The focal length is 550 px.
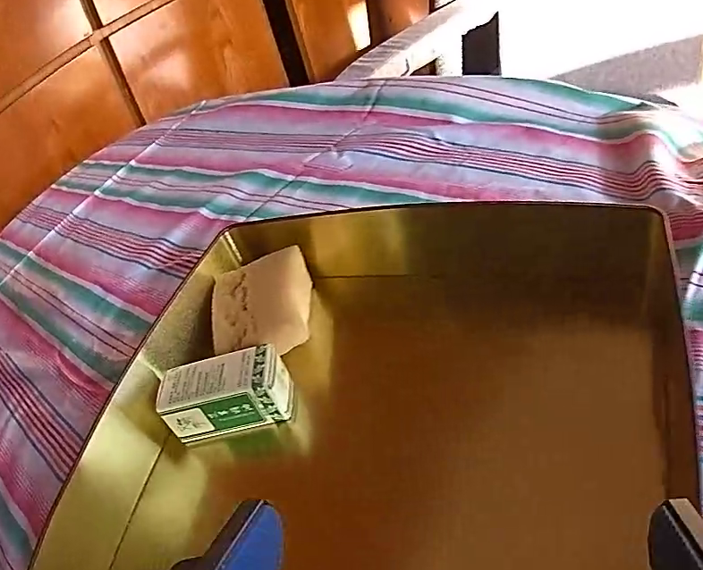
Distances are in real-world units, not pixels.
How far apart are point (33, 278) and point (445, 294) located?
18.94 inches

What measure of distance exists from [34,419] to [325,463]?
26.5cm

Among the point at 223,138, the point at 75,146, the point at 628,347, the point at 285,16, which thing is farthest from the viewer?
the point at 285,16

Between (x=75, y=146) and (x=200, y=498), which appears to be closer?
(x=200, y=498)

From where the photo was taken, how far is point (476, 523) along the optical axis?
0.715ft

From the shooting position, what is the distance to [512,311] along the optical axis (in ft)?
0.98

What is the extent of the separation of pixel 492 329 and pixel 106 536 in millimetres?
244

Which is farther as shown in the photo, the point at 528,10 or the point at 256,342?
the point at 528,10

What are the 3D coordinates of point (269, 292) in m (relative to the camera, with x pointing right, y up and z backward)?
(-0.049, -0.004, -0.328)

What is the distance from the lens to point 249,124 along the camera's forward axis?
63.2 centimetres

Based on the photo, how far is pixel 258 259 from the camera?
1.151 feet

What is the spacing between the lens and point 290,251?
1.127 ft

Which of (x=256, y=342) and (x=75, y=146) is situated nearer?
(x=256, y=342)

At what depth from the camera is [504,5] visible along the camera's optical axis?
910mm

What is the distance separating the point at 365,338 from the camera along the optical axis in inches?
12.62

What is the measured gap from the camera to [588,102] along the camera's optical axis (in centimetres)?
43.8

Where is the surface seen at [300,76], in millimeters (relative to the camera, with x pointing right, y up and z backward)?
(-136, 490, -1230)

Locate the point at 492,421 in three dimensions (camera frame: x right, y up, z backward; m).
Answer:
(0.067, -0.066, -0.253)

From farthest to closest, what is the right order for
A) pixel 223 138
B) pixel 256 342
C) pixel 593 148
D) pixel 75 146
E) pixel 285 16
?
1. pixel 285 16
2. pixel 75 146
3. pixel 223 138
4. pixel 593 148
5. pixel 256 342

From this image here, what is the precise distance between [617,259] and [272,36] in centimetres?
108.8

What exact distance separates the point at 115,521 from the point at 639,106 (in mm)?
495

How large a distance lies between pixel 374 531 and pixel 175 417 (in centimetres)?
12.9

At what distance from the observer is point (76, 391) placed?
38.1 cm
